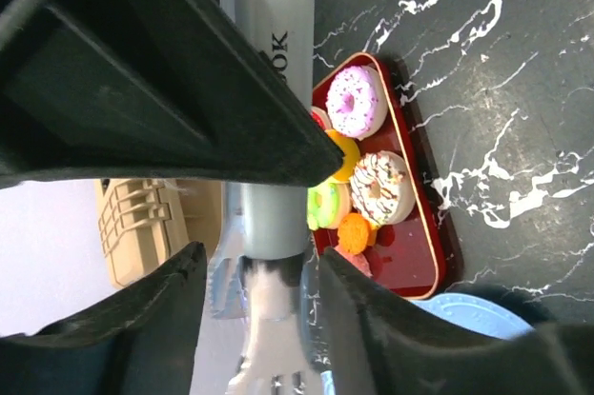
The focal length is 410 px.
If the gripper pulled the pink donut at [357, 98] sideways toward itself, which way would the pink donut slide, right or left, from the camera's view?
Left
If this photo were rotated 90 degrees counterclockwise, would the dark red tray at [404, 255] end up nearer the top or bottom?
Top
